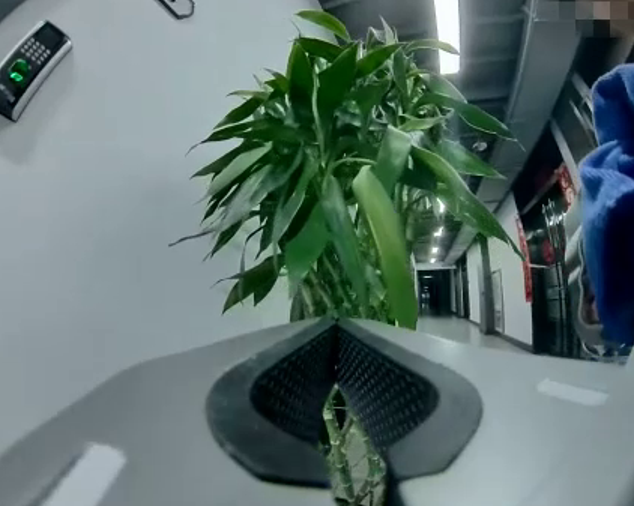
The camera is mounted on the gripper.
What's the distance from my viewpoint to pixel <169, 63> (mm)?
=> about 390 millimeters
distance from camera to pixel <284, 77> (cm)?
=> about 34.5 centimeters
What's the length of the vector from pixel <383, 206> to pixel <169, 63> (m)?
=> about 0.628 meters
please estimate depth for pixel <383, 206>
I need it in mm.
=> about 231 millimeters
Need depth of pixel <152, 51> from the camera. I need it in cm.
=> about 34.4 centimeters
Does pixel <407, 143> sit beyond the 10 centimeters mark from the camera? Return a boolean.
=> true
